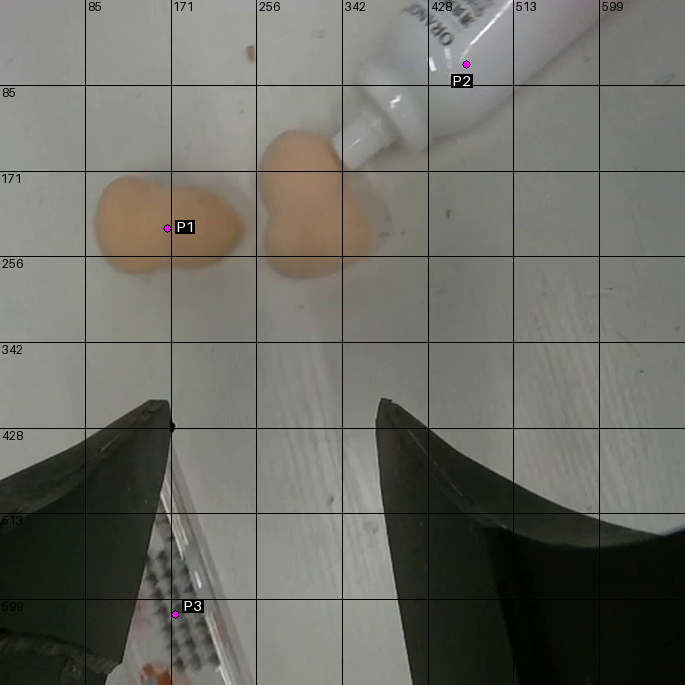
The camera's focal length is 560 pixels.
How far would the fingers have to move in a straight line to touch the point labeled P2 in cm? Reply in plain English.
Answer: Distance from the fingertips to the point labeled P2: 12.0 cm.
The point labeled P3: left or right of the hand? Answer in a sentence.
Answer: To grasp the point labeled P3, the jaws have to slide left.
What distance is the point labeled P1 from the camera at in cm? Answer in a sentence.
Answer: Along the camera's viewing axis, the point labeled P1 is 21.3 cm out.
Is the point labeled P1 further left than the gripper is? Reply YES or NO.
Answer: YES
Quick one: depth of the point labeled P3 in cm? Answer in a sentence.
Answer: The distance from the camera to the point labeled P3 comes out to 25.5 cm.
